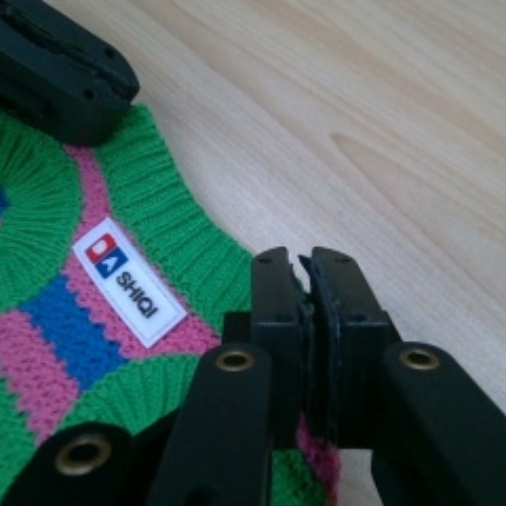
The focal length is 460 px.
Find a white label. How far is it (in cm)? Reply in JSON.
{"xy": [144, 302], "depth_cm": 10.9}
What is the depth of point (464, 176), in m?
0.151
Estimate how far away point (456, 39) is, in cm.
18.2
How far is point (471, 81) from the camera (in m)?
0.171
